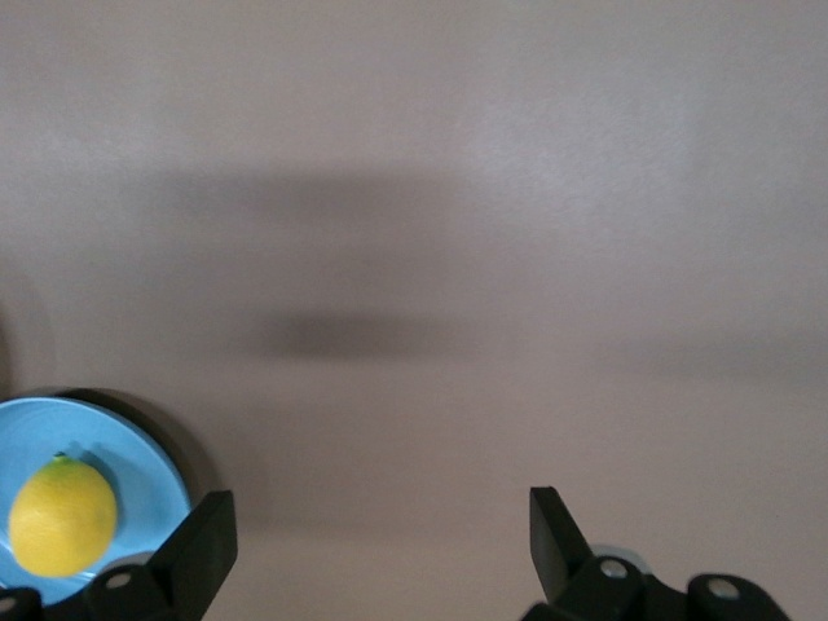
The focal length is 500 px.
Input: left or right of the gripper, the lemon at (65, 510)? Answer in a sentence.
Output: The side of the gripper that the lemon at (65, 510) is on is the left.
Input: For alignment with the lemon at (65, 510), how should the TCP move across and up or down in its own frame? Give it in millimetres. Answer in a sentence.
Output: To center the lemon at (65, 510) on the tool axis, the gripper moves 237 millimetres to the left and 102 millimetres down.
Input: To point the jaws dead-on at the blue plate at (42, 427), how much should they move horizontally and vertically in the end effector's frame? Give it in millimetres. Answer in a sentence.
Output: In the gripper's own frame, pointing the fingers straight at the blue plate at (42, 427) calls for a shift of 283 millimetres to the left and 57 millimetres down.
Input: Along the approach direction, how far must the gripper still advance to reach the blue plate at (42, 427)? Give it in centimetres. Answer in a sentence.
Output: For the fingertips to be even with the blue plate at (42, 427), the arm must advance 22.5 centimetres.
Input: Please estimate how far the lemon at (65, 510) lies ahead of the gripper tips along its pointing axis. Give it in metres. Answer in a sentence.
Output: Along the tool axis, the lemon at (65, 510) sits beyond the tool tip by 0.180 metres.
